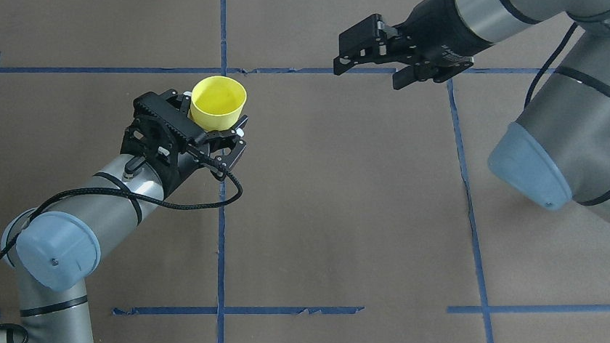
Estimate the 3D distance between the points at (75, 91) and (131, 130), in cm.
37.2
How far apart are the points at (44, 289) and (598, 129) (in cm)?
56.1
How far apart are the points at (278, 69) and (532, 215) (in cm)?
47.6
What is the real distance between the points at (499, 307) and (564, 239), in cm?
15.5
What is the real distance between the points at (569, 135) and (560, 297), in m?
0.469
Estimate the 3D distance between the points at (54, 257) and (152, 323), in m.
0.316
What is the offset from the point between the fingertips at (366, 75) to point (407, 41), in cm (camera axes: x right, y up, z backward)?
1.6, 2.4, 10.5
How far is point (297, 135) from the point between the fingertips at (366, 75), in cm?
23.8
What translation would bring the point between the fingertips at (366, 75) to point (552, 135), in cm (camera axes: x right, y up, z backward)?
10.5, -7.4, 20.6
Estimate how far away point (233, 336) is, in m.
0.743
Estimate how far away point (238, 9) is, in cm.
94.5
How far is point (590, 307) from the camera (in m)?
0.762
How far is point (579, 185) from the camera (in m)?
0.439
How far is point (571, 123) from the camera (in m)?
0.426
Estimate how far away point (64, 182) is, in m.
0.822
